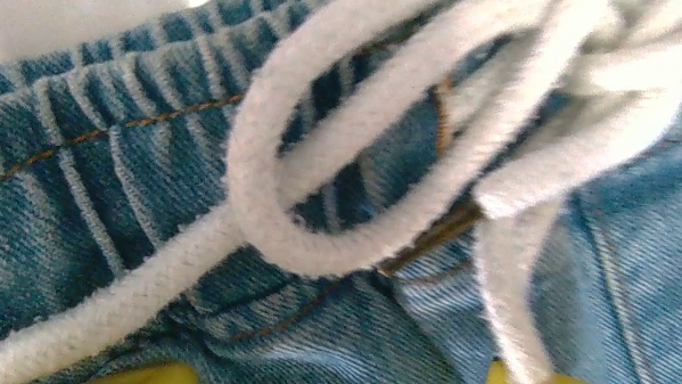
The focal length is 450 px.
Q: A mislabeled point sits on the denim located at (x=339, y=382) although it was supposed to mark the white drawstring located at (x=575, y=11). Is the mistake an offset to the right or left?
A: left
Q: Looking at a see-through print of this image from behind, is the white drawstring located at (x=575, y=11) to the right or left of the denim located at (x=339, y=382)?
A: left
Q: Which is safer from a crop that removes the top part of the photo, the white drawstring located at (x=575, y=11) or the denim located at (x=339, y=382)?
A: the denim
